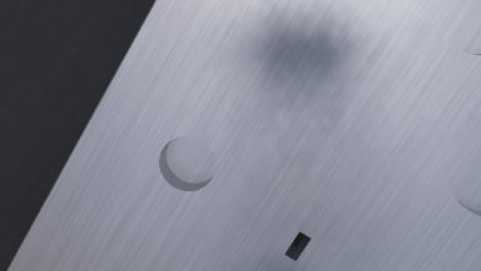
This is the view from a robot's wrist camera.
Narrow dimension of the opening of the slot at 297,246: 4 millimetres
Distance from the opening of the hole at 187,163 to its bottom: 9 millimetres
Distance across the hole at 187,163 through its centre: 18 millimetres
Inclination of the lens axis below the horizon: 76 deg
